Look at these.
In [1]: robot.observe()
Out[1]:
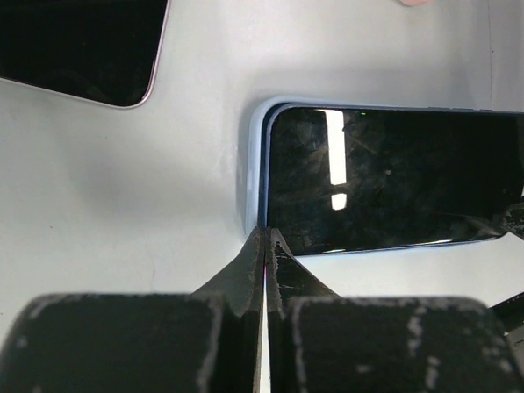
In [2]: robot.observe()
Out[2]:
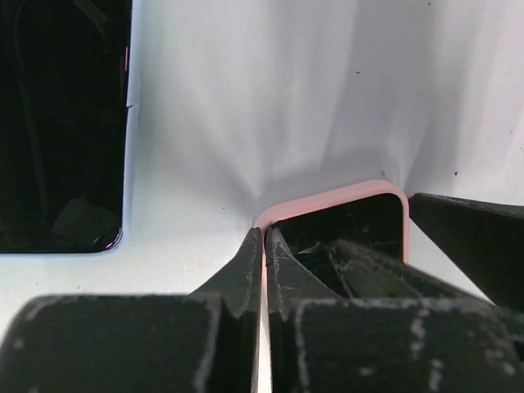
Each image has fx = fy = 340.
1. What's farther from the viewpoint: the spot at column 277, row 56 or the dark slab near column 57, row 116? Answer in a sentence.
Of the spot at column 277, row 56 and the dark slab near column 57, row 116, the one with the larger depth is the spot at column 277, row 56.
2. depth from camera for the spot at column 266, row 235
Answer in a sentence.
The camera is separated from the spot at column 266, row 235 by 14.9 centimeters.
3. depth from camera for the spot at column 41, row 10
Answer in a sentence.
The spot at column 41, row 10 has a depth from the camera of 10.3 centimeters.
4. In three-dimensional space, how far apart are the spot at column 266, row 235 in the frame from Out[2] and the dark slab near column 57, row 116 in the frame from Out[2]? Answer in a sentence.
The real-world distance between the spot at column 266, row 235 in the frame from Out[2] and the dark slab near column 57, row 116 in the frame from Out[2] is approximately 8.9 centimeters.
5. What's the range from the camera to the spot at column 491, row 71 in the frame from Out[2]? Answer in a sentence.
The spot at column 491, row 71 in the frame from Out[2] appears at a camera distance of 16.1 centimeters.
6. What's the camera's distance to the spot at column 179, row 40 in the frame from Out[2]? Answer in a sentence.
The spot at column 179, row 40 in the frame from Out[2] has a depth from the camera of 12.5 centimeters.
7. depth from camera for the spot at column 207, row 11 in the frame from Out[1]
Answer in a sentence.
The range from the camera to the spot at column 207, row 11 in the frame from Out[1] is 14.0 centimeters.
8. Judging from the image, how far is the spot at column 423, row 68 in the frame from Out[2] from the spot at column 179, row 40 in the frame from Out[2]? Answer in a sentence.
The distance of the spot at column 423, row 68 in the frame from Out[2] from the spot at column 179, row 40 in the frame from Out[2] is about 10.6 centimeters.
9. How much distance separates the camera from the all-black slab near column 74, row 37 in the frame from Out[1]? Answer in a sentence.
The z-distance from the camera to the all-black slab near column 74, row 37 in the frame from Out[1] is 12.2 centimeters.
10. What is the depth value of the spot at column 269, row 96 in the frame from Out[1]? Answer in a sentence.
The distance between the lens and the spot at column 269, row 96 in the frame from Out[1] is 15.5 centimeters.
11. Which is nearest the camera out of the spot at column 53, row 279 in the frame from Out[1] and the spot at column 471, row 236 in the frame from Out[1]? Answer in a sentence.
When the spot at column 53, row 279 in the frame from Out[1] and the spot at column 471, row 236 in the frame from Out[1] are compared by distance to the camera, the closer is the spot at column 53, row 279 in the frame from Out[1].
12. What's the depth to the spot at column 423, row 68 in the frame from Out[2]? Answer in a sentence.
The camera depth at the spot at column 423, row 68 in the frame from Out[2] is 15.2 centimeters.
